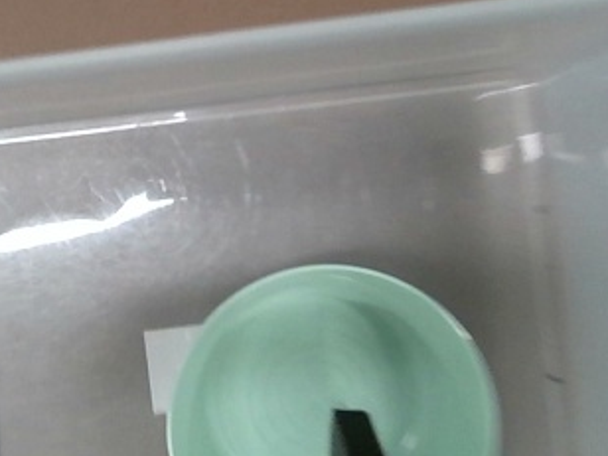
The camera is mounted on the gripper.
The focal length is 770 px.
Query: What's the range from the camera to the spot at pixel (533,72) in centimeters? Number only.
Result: 32.2
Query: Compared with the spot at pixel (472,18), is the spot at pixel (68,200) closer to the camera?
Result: No.
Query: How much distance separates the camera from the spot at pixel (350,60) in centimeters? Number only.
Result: 26.9
